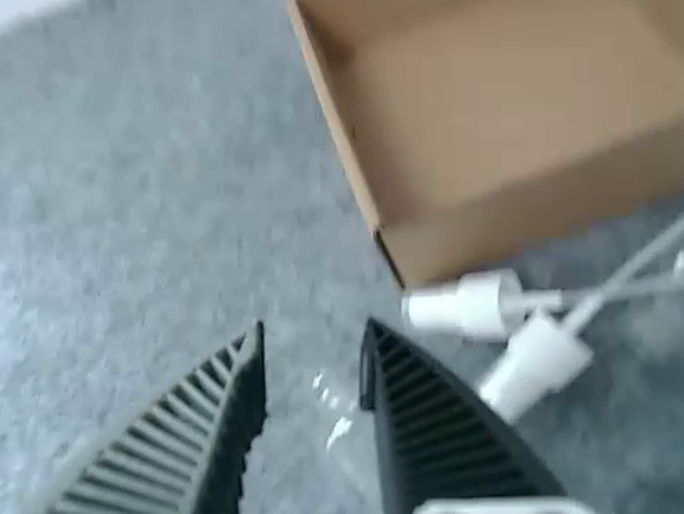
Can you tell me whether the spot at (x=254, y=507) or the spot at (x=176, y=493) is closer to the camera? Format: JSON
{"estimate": "spot at (x=176, y=493)"}

